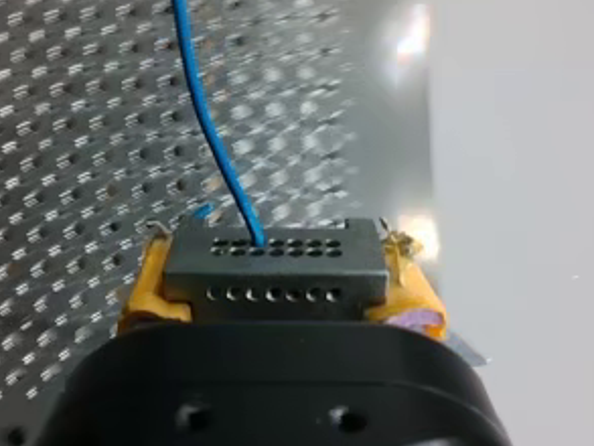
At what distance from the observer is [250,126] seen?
35.3 cm

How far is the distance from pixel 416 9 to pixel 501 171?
0.364 feet

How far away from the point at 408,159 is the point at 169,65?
0.15m

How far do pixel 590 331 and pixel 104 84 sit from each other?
0.34m

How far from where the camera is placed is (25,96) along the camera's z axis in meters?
0.34

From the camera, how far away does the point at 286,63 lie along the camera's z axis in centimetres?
35.3

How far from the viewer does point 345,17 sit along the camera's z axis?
1.167 feet

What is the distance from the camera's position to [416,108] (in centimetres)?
36.2

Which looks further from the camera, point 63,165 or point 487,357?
point 487,357

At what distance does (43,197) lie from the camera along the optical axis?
34.2 cm

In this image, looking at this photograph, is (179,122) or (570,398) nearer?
(179,122)

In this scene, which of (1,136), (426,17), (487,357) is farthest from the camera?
(487,357)

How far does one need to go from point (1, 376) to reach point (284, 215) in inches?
7.38

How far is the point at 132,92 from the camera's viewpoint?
0.34 m

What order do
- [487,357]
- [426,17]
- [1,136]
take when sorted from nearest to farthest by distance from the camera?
[1,136]
[426,17]
[487,357]

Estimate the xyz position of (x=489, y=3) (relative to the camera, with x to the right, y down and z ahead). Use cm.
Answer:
(11.6, -13.2, 37.2)

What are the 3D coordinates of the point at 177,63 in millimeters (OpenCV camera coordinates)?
(-69, -92, 347)

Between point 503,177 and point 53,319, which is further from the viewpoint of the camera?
point 503,177

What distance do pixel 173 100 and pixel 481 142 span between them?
0.616 feet

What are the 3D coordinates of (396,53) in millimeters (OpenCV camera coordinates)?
(58, -100, 360)

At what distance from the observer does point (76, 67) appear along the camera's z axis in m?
0.34

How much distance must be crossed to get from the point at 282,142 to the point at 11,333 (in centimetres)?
19.1

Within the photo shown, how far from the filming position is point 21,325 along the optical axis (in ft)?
1.13
